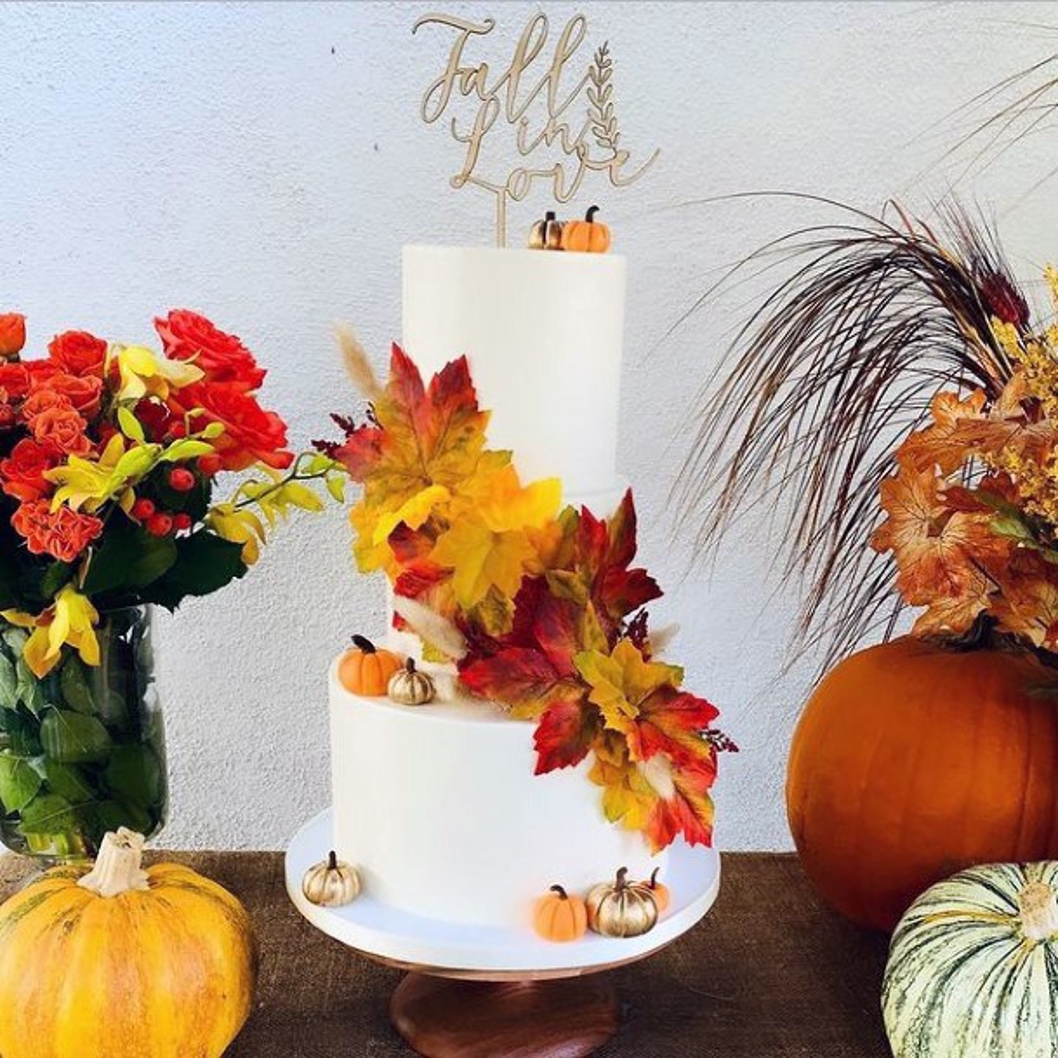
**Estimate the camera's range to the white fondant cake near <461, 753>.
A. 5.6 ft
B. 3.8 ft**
B.

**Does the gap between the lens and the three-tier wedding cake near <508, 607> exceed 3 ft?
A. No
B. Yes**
B.

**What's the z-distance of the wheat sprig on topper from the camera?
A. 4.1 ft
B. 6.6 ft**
A.

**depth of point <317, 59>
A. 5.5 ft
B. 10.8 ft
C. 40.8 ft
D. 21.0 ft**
A.

